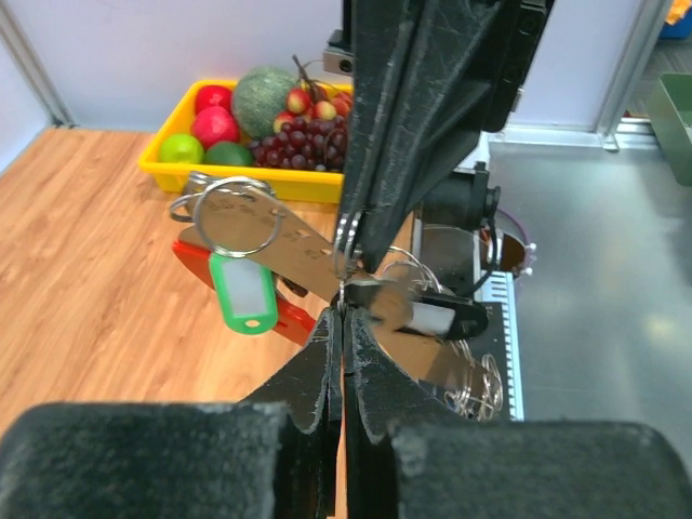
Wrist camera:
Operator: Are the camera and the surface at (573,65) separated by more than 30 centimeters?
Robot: yes
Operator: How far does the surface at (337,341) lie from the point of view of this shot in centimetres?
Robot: 11.6 centimeters
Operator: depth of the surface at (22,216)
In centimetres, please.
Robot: 72.4 centimeters
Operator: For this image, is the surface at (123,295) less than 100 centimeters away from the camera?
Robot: yes
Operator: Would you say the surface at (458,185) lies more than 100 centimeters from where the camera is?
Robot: no
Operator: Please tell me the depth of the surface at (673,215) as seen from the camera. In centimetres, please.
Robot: 64.4 centimeters
